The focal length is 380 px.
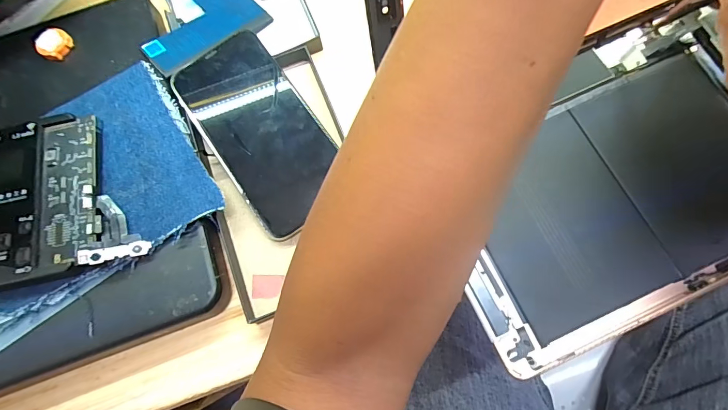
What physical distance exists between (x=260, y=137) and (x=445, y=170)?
0.170 m

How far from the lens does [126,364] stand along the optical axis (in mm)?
242

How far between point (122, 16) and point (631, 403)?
608 millimetres

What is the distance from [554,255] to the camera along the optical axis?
233 mm

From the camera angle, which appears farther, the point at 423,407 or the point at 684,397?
the point at 684,397

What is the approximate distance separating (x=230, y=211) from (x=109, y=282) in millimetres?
83

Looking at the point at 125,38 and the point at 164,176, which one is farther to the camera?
the point at 125,38

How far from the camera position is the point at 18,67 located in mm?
273

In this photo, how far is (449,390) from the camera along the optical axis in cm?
33.7

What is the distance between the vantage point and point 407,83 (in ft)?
0.398

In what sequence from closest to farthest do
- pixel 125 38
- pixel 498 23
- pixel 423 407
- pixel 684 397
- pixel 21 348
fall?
pixel 498 23, pixel 21 348, pixel 125 38, pixel 423 407, pixel 684 397

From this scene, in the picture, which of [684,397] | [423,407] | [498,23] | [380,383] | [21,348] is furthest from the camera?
[684,397]

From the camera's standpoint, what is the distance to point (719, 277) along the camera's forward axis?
0.734 ft

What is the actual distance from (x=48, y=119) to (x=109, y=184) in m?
0.064

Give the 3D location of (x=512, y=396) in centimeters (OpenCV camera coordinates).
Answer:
(13.8, 17.8, 35.4)

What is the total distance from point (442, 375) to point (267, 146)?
249 millimetres

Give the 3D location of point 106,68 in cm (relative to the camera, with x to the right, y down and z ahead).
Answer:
(-18.7, -9.9, 27.5)

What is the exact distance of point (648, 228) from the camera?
0.774ft

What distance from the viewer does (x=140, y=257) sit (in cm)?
23.5

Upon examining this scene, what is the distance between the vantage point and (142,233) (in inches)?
9.40

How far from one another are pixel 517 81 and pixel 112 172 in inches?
9.91

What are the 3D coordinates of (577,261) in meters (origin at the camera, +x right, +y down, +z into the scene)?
(0.131, 0.034, 0.232)

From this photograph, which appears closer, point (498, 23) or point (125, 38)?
point (498, 23)
